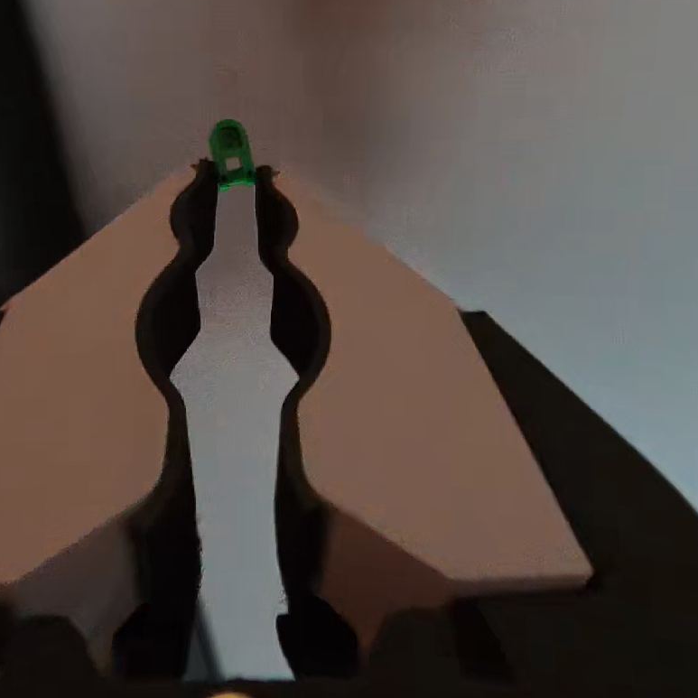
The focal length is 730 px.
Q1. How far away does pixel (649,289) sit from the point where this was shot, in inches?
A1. 5

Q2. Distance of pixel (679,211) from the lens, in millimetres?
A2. 132

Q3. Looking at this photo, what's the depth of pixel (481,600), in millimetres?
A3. 70

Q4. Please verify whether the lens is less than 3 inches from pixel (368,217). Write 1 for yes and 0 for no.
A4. 0

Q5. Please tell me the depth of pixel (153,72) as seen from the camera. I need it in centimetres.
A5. 18

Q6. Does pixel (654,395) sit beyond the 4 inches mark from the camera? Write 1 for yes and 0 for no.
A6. 1

